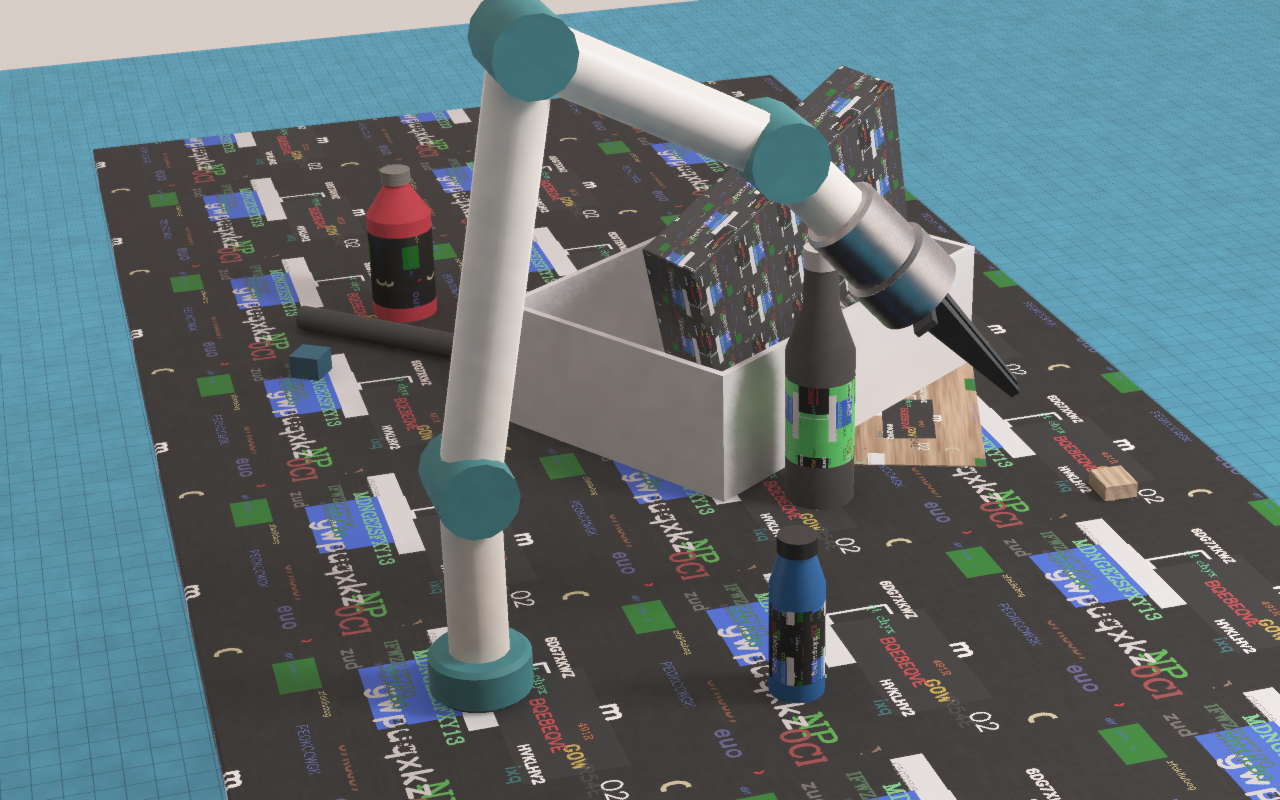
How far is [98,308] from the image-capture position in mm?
4639

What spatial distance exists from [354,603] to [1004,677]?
1.707ft

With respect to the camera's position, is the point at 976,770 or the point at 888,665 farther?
the point at 888,665

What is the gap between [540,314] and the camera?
2.041 metres

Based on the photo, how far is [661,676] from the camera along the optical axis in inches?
67.32

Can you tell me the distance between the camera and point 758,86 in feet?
9.997

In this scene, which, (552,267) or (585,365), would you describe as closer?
(585,365)

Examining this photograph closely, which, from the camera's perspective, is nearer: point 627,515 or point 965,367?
point 627,515

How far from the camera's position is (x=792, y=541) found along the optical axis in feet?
5.336

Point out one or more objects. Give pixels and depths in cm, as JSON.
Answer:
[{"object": "block", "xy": [1113, 483], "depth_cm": 194.4}]

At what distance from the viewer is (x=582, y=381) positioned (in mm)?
2031

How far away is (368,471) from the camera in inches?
80.06

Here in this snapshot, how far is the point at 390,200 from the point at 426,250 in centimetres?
6.5

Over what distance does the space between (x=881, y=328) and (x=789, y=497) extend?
213 mm

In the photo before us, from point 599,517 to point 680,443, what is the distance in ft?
0.324

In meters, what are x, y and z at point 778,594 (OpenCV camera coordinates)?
(0.100, 0.141, 1.639)

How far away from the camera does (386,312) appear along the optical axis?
234.2 centimetres

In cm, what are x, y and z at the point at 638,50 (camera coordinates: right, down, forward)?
(-0.4, -96.2, 622.4)
